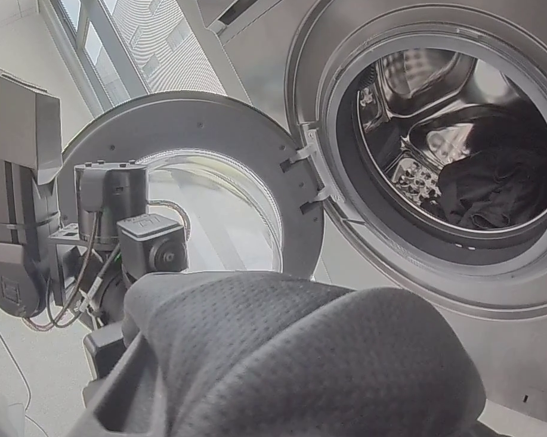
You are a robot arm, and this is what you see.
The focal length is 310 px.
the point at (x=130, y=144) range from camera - 0.382 m
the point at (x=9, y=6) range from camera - 2.174 m
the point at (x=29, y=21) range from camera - 2.604 m
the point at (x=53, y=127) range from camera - 0.194 m
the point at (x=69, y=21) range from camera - 2.694 m
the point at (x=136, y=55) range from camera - 2.182 m
